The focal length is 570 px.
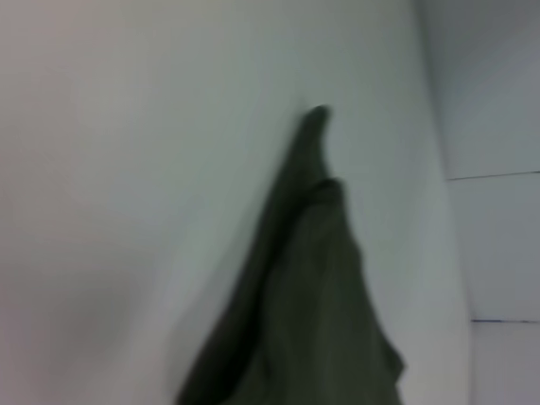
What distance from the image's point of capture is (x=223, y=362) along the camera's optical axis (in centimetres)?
25.5

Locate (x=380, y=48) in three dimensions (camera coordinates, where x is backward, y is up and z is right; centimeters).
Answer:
(-62.5, 16.6, 12.0)

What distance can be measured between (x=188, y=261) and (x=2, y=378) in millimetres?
97

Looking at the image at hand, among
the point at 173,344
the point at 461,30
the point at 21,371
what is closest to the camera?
the point at 21,371

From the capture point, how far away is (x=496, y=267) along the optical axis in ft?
3.667

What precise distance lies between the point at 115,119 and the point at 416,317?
543 mm

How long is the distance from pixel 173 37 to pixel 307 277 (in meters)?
0.135

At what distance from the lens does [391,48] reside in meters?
0.686

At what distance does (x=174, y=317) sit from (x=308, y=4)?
277 millimetres

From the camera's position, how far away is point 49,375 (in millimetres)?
162

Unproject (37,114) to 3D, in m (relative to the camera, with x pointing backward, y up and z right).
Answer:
(-0.168, 0.025, -0.067)

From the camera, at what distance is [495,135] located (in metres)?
0.961

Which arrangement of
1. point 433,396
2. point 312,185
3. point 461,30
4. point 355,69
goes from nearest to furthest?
point 312,185, point 355,69, point 433,396, point 461,30

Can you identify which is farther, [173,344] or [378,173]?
[378,173]

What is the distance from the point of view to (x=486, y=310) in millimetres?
1190

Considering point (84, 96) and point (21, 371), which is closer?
point (21, 371)

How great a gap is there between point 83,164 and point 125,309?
0.167 ft

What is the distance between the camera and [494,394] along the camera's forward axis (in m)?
1.087

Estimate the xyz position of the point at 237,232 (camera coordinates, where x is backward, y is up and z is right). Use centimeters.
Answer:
(-27.9, -1.5, -1.6)

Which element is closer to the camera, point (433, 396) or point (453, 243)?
point (433, 396)

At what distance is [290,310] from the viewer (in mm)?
286

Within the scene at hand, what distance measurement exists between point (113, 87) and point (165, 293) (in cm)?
7.8

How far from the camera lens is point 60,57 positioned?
7.02 inches
